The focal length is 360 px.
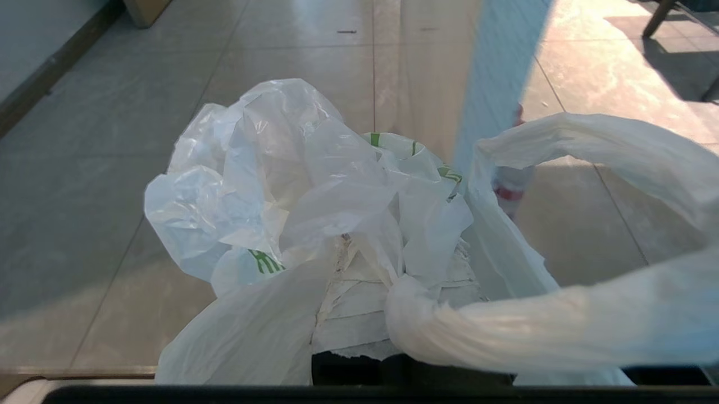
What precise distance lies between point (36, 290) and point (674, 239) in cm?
151.0

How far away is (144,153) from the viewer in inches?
43.84

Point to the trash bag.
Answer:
[315,191]

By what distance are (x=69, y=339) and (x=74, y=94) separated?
1.002m

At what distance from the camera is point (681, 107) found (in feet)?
3.841

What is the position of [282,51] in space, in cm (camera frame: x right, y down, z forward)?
(-31.9, -62.9, 147.4)

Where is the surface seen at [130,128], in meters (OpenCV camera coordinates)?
(-0.765, -0.256, 1.195)

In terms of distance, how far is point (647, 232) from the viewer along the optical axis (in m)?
0.875

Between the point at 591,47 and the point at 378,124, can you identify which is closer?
the point at 378,124

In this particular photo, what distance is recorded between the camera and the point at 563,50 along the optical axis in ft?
4.621

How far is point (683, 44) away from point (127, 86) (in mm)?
2157

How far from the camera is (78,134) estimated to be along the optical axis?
118.2cm

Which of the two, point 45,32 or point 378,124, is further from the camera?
point 45,32

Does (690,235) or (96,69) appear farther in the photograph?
(96,69)

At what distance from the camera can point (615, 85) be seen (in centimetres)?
125.6

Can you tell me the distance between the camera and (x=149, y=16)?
1638mm

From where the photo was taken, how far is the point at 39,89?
1.318 m

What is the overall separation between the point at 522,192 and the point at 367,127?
517 millimetres
